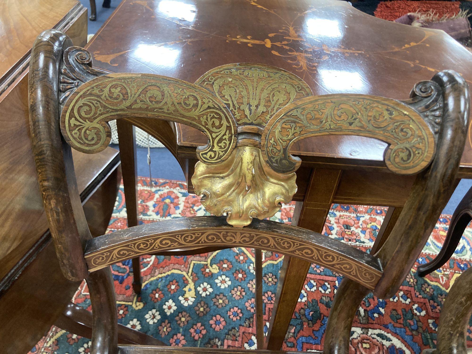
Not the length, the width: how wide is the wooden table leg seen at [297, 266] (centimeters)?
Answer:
5.0
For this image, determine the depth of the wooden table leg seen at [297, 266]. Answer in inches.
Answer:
40.2
